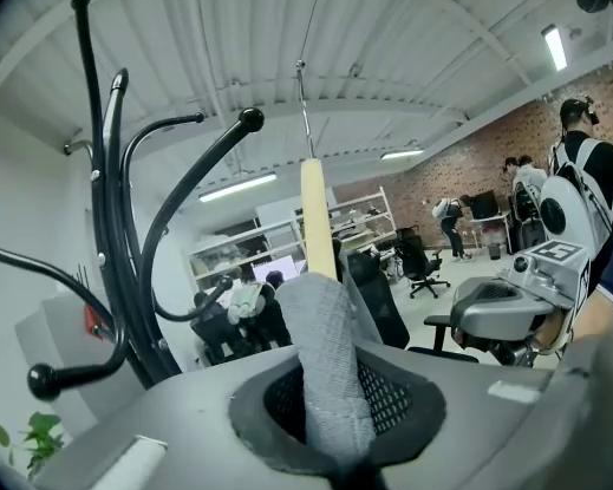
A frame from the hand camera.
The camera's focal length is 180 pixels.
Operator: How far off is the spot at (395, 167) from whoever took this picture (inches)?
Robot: Its depth is about 158.5 in.
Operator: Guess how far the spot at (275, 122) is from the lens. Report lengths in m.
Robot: That's 1.870 m.
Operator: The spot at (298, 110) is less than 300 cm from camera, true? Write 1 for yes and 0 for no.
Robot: 1
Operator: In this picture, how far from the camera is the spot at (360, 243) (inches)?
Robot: It's roughly 123.3 in from the lens.
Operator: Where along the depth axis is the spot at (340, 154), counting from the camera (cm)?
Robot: It's roughly 325.7 cm from the lens.
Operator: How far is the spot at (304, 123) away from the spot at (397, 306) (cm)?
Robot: Approximately 288.2 cm.
